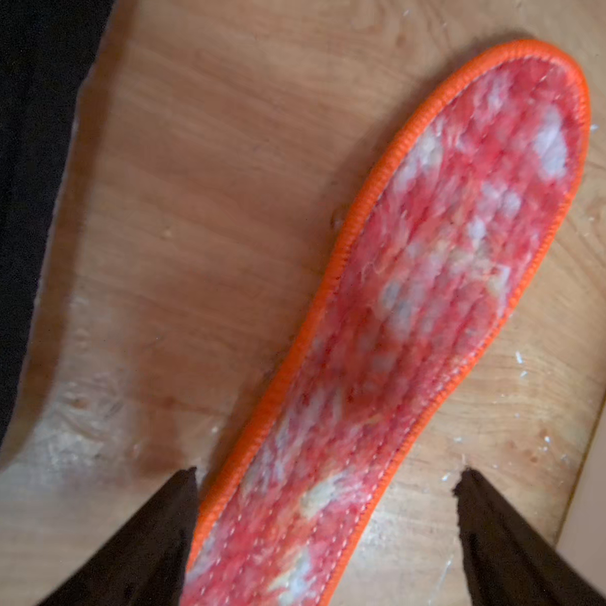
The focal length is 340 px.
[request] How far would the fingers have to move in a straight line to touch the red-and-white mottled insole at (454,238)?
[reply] ~88 mm
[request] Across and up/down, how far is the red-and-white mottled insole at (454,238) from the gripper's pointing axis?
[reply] 47 mm to the right / 50 mm up
